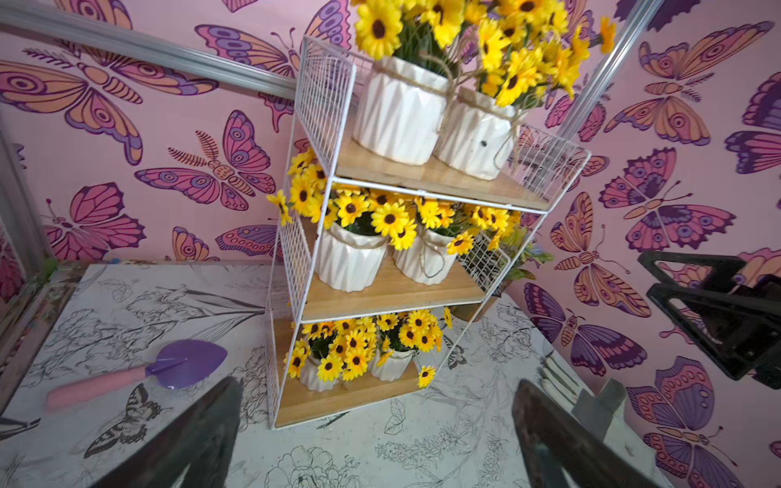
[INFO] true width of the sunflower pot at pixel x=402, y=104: 0.08 meters.
